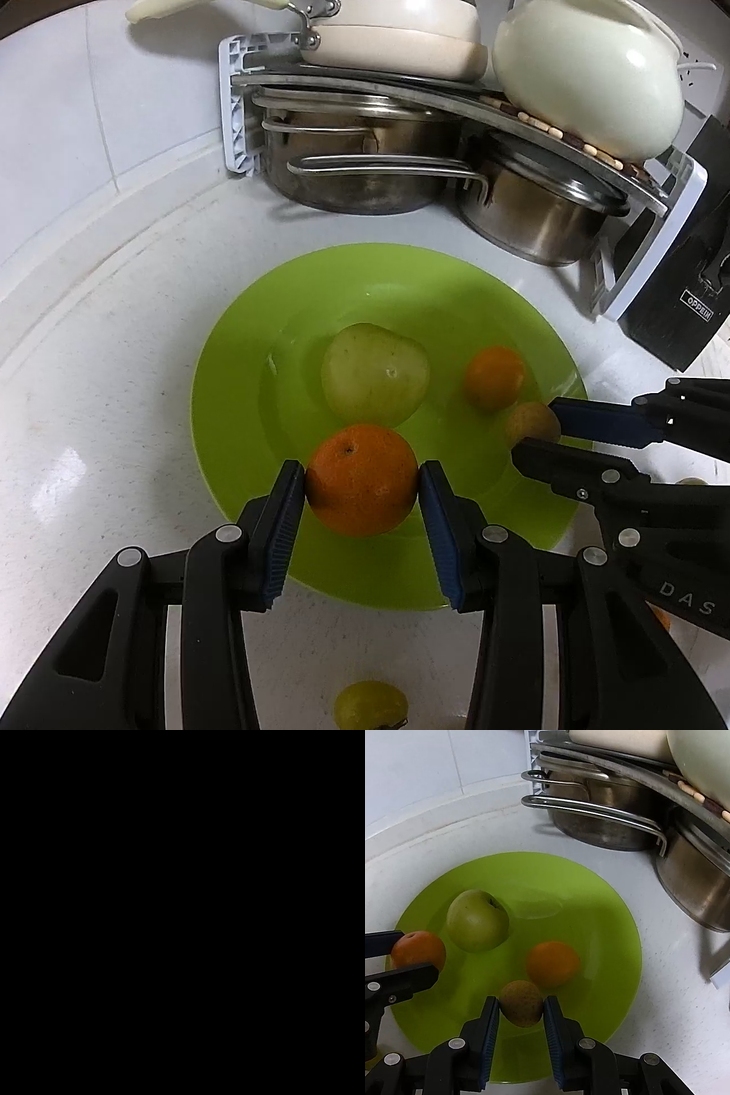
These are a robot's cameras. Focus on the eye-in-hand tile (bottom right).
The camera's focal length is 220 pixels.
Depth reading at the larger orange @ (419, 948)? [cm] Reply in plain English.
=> Estimated at 13.6 centimeters.
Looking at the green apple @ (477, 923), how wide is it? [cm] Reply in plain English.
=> Roughly 5.0 centimeters.
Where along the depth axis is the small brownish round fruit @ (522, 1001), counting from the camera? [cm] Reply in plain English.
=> It's about 11.5 centimeters away.
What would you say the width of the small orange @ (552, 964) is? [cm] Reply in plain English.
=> Probably around 3.7 centimeters.
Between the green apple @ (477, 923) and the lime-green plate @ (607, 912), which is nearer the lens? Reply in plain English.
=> I'd say the green apple.
